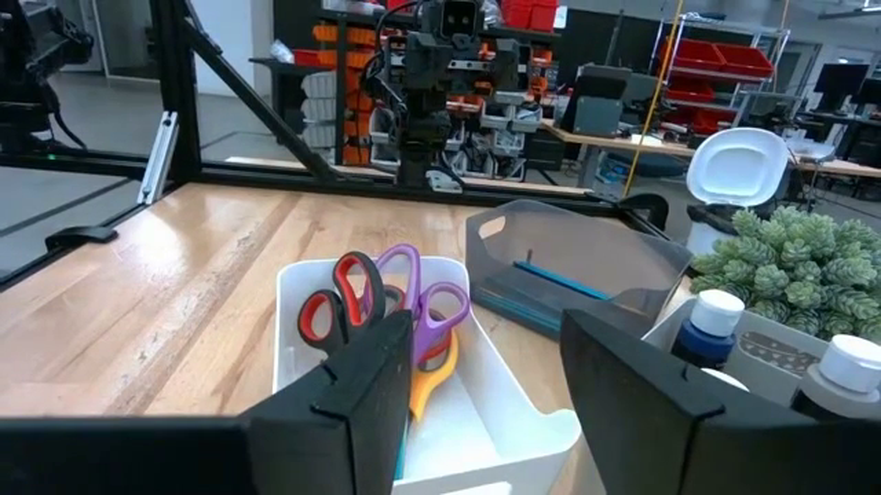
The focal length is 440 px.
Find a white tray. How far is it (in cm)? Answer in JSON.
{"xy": [490, 446], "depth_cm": 28.5}
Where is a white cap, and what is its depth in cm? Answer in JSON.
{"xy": [851, 358], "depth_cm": 24.6}
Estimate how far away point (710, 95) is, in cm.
425.5
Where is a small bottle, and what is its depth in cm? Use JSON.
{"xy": [705, 338], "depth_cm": 29.1}
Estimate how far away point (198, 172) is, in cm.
70.7
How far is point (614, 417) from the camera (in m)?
0.08
